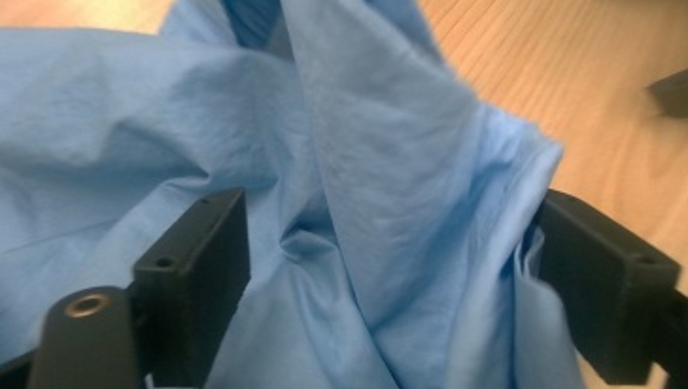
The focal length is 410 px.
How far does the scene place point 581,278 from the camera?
0.258ft

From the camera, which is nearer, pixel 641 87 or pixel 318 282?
pixel 318 282

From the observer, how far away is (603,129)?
18.8 centimetres

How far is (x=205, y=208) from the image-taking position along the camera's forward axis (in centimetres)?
8.7

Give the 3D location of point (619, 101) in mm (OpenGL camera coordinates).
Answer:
(132, 45, -196)

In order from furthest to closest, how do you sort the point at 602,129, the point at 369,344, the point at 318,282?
1. the point at 602,129
2. the point at 318,282
3. the point at 369,344

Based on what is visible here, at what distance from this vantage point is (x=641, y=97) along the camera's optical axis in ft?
0.64

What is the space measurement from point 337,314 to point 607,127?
5.93 inches

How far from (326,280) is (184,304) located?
9.5 cm

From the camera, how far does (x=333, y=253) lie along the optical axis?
0.16m

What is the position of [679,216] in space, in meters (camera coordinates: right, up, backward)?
(0.134, -0.009, -0.164)

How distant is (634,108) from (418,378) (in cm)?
16.5

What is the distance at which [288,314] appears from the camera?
0.503 feet

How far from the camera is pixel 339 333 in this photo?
0.14 meters

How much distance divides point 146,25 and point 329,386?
0.24 m

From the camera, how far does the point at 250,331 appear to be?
0.15 metres

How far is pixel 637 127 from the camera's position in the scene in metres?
0.19

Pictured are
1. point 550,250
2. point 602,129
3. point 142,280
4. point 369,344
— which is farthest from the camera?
point 602,129

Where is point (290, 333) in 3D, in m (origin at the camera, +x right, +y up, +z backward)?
(-0.019, -0.050, -0.147)

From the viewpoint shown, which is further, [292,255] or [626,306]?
[292,255]

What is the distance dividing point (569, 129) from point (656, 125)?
3.9 centimetres

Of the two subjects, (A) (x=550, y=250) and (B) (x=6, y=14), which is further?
(B) (x=6, y=14)

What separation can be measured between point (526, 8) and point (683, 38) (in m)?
0.08
